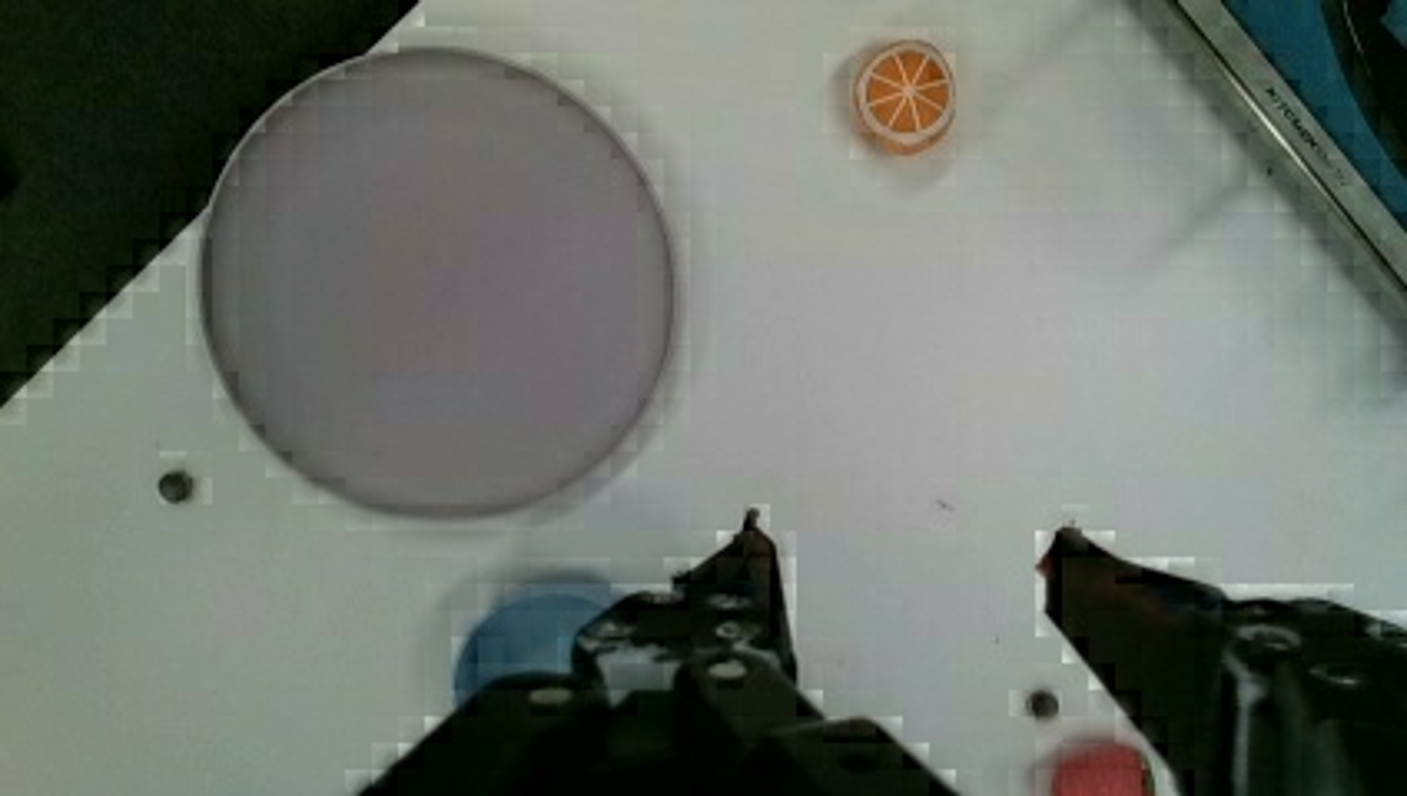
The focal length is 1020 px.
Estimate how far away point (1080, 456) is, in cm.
54.1
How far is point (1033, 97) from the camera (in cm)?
54.8
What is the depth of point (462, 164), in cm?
52.6
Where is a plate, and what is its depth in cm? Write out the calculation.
Position in the image: (439, 280)
Edges: (204, 281), (671, 281)
Apparent size = 671 - 204 = 467 px
Real size ≈ 23.9 cm
Depth = focal length · real size / apparent size = 1020 · 23.9 / 467 = 52.2 cm
